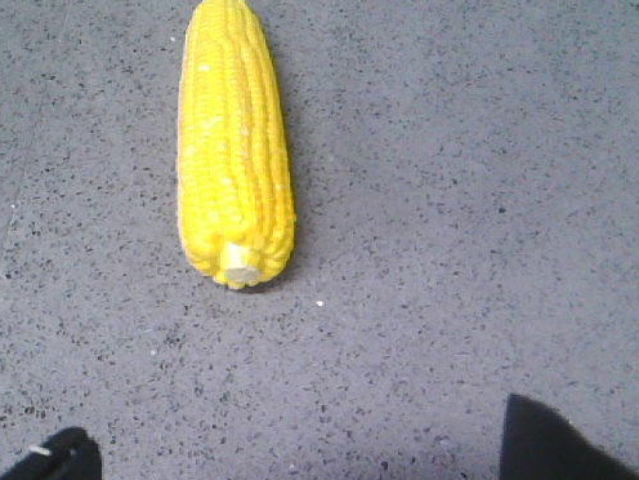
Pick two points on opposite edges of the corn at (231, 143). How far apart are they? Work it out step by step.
Actual size ≈ 4.7 cm
Endpoints: (178, 145), (284, 143)
Apparent size = √((284 − 178)² + (145 − 143)²) = 106 px
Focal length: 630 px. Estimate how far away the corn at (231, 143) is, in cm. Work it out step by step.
Depth = focal length × actual size ÷ apparent size = 630 × 4.7 ÷ 106 = 27.9 cm
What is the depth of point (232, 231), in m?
0.25
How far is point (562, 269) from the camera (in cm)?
29.7
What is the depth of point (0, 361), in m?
0.27
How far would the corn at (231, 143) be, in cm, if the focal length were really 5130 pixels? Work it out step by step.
Depth = focal length × actual size ÷ apparent size = 5130 × 4.7 ÷ 106 = 227.5 cm
